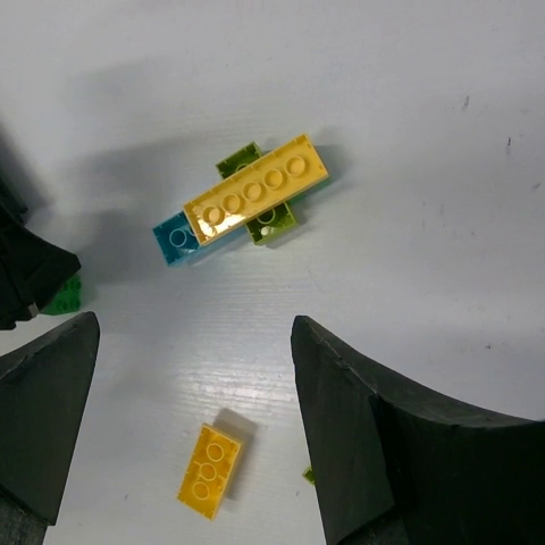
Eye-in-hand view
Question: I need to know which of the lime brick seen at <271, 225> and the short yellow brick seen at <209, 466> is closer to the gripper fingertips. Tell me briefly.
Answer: The closer one is the lime brick.

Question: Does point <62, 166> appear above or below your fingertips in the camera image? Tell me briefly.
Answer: Point <62, 166> appears above the fingertips in the camera image.

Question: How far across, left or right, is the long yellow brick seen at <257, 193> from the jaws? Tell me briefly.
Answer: Should be 3.6 centimeters right.

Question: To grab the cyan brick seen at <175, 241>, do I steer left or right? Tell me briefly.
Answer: Left for the cyan brick seen at <175, 241>.

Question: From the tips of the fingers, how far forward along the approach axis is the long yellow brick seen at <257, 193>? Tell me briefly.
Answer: 14.8 centimeters forward.

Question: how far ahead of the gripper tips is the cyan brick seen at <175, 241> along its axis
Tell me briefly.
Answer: Something like 14.5 centimeters.

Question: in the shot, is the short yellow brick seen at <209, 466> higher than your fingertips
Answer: No.

